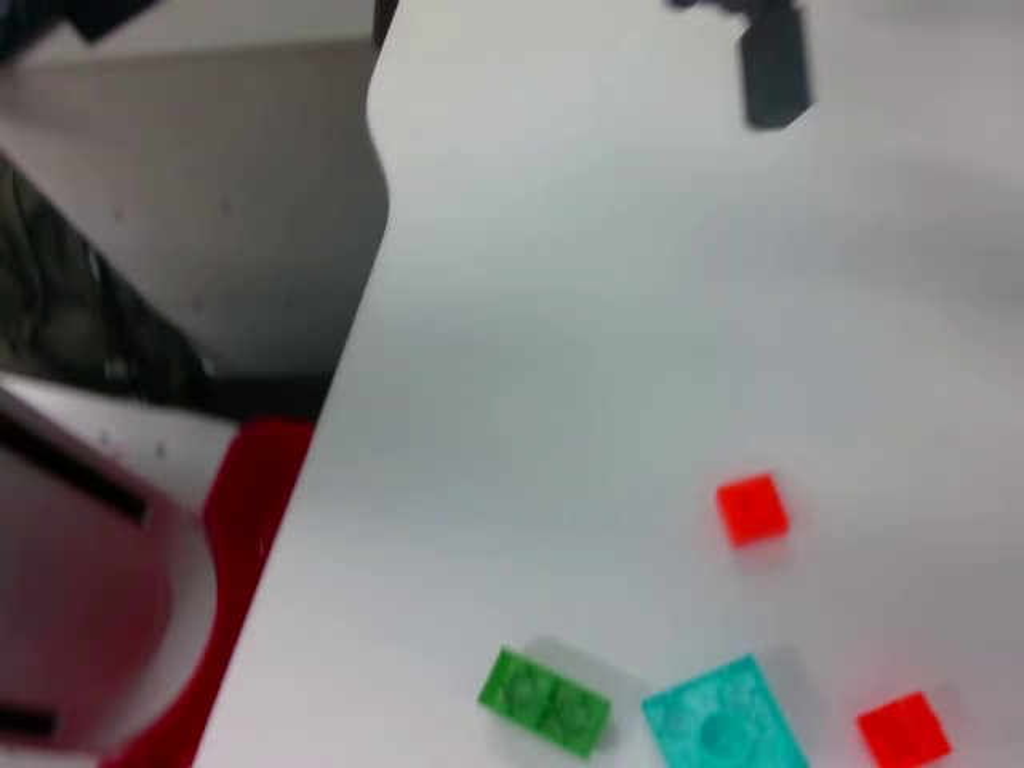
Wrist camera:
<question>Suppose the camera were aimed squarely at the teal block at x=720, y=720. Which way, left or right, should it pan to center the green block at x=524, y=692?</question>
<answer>left</answer>
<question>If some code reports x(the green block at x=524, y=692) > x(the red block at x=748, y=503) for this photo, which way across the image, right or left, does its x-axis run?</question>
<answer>left</answer>
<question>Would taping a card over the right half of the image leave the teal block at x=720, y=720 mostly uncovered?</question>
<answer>no</answer>
